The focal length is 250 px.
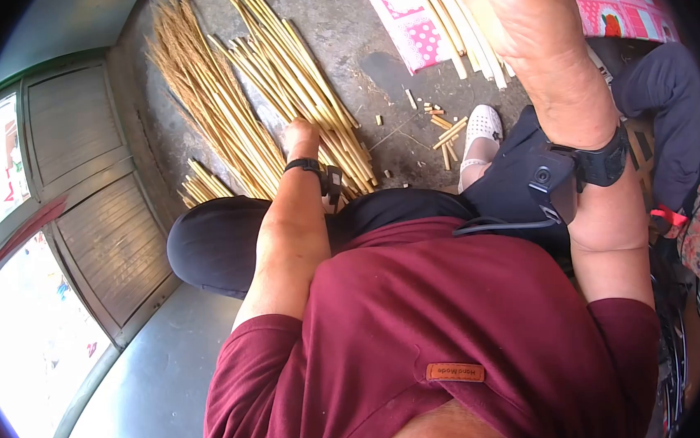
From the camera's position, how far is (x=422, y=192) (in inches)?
14.30

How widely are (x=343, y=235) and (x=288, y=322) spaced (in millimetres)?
192

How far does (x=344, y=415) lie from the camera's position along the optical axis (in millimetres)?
117

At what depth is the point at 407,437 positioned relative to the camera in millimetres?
105

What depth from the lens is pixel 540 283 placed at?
0.162 metres

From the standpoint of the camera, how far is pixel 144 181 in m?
0.741

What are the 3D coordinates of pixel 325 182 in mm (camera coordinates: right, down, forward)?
(-42, -64, 436)

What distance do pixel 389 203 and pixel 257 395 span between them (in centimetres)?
30.1

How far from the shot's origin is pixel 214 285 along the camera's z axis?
348mm

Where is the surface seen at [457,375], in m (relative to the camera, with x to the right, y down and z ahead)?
(0.068, 0.096, 0.125)

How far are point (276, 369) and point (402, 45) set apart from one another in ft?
1.132

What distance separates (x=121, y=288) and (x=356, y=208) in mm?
867

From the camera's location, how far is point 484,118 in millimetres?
496

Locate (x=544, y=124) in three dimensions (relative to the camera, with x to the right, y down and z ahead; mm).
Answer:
(131, -65, 125)

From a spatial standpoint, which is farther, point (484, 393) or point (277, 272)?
point (277, 272)

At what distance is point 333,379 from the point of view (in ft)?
0.442

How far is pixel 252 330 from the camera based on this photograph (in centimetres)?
17.9

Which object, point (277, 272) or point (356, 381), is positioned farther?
point (277, 272)

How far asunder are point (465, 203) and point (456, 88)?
1.099 feet

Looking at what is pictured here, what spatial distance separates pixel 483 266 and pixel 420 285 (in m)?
0.059
